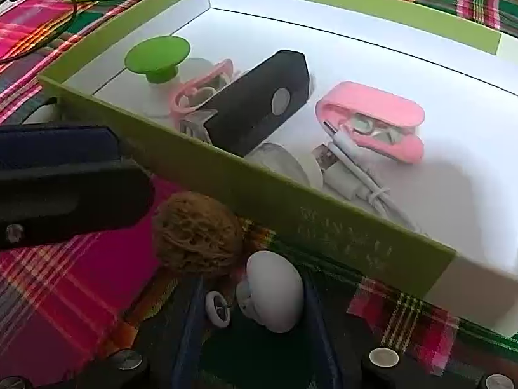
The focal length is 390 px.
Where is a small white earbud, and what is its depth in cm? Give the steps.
Pixel: (275, 291)
Edge pixels: (258, 324), (287, 260)
Size in the image = √((287 − 258)² + (324 − 260)²) = 70 px
Real size ≈ 2.1 cm
Distance = focal length × real size / size in the image = 390 × 2.1 / 70 = 11.7 cm
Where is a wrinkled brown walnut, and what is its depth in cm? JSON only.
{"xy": [197, 241], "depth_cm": 12.3}
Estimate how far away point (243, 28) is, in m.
0.249
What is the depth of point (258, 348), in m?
0.119
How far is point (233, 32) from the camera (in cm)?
24.6
